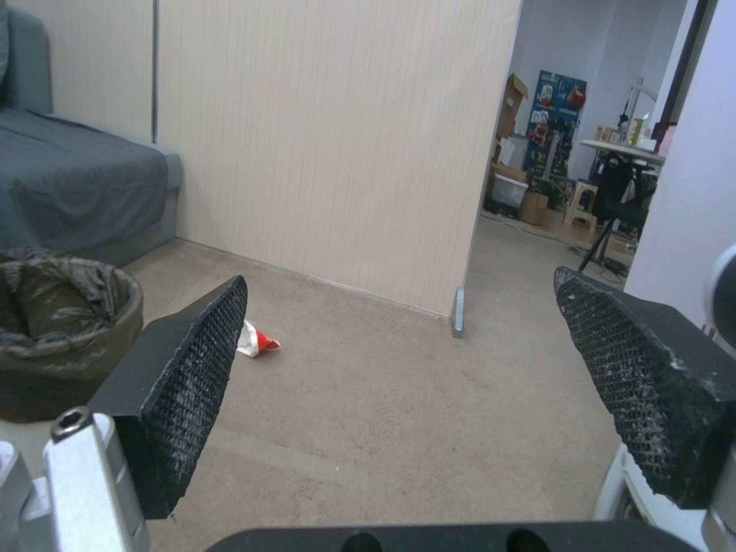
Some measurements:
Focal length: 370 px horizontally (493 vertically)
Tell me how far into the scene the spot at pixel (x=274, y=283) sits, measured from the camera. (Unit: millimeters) 1460 mm
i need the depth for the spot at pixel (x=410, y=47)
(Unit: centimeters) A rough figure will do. 127 cm
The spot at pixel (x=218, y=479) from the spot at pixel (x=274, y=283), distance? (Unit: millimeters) 818 mm
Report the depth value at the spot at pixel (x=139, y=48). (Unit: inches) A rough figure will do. 56 in
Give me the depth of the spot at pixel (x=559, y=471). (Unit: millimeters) 956 mm
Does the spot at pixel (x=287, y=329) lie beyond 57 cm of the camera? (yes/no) yes
